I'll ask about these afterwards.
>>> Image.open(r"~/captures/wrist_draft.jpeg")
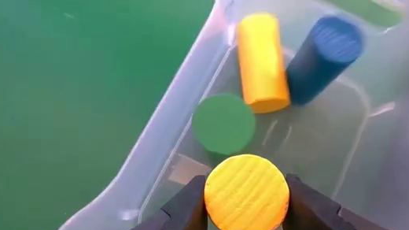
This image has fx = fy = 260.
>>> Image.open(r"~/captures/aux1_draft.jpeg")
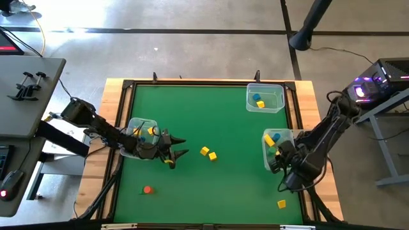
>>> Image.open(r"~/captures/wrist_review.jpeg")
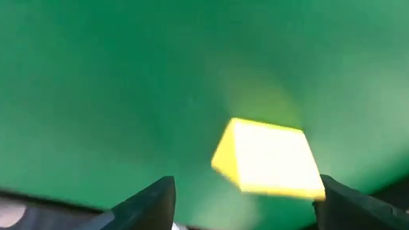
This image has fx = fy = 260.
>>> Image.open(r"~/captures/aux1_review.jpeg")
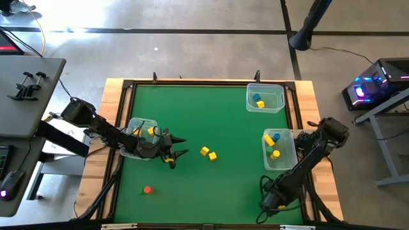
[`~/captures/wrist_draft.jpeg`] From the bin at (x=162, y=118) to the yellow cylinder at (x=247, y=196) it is 12.3 cm.
